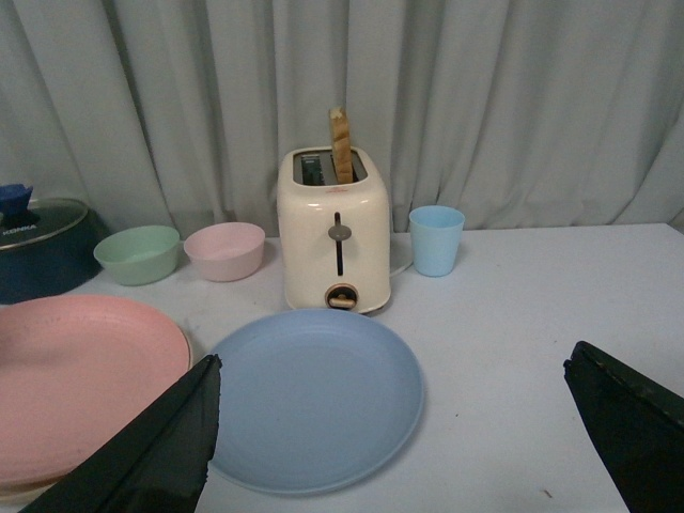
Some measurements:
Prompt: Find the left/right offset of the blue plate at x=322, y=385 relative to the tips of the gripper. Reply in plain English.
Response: 3.0 cm left, roughly.

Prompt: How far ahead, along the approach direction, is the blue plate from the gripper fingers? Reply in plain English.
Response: Approx. 24.0 cm.

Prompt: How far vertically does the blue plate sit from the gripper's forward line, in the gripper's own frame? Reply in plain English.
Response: You need 26.1 cm down.

